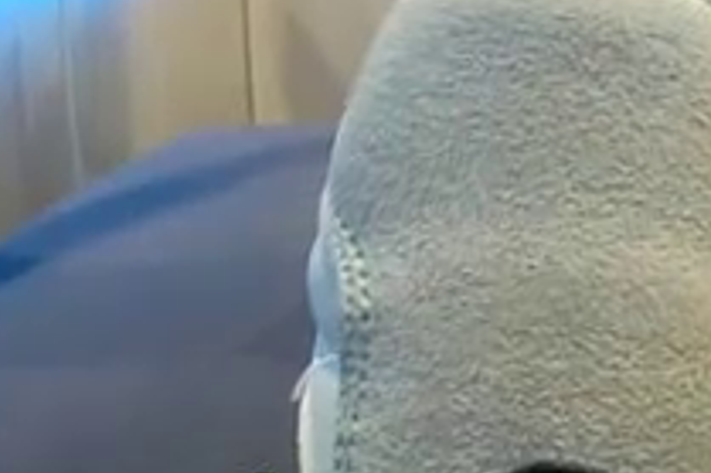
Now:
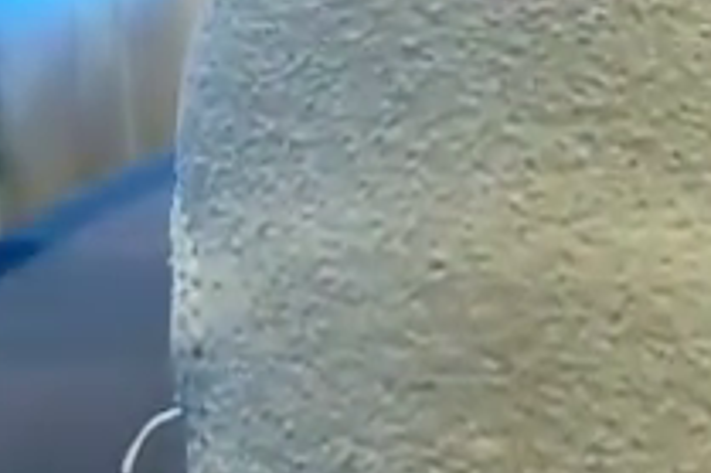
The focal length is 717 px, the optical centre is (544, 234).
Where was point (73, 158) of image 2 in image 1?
[19, 177]
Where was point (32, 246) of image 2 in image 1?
[23, 262]
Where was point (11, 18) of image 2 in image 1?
out of view
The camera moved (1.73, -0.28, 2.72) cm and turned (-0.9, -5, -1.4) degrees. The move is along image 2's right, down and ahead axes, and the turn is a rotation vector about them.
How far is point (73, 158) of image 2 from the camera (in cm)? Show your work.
Match in image 1: (19, 177)
Lens distortion: too large to triangulate
Depth ≈ 179.9 cm
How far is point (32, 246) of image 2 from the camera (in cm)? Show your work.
Match in image 1: (23, 262)
Lens distortion: too large to triangulate
Depth ≈ 36.5 cm
